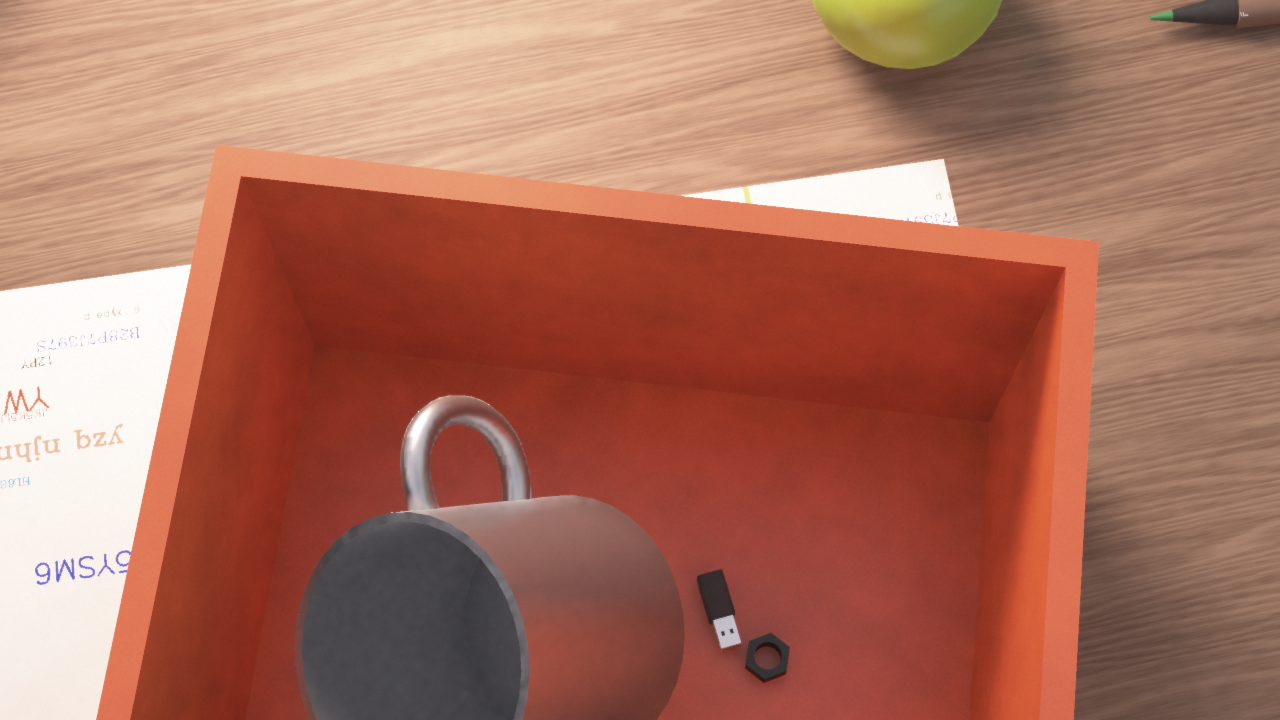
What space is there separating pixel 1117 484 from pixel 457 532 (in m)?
0.324

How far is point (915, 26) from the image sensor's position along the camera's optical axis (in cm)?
86.0

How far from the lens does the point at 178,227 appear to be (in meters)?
0.893

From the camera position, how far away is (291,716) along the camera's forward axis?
819 mm

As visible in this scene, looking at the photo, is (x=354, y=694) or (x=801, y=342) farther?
(x=801, y=342)

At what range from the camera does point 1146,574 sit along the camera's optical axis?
2.758ft

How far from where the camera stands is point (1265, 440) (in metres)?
0.859

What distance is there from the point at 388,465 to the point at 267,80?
18.6 cm

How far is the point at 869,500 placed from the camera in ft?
2.781

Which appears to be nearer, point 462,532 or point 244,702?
point 462,532

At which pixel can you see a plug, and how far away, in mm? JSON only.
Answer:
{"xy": [719, 608], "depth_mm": 821}

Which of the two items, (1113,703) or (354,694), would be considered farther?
(1113,703)

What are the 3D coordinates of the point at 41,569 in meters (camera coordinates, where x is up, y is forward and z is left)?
(-0.084, 0.843, 0.239)

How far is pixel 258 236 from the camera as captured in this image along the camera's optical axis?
0.750 meters

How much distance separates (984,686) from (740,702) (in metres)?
0.097

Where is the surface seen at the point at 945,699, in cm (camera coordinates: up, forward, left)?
(-13.2, 82.0, -11.9)

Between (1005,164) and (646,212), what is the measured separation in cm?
24.9

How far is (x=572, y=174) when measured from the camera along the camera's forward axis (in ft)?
2.955
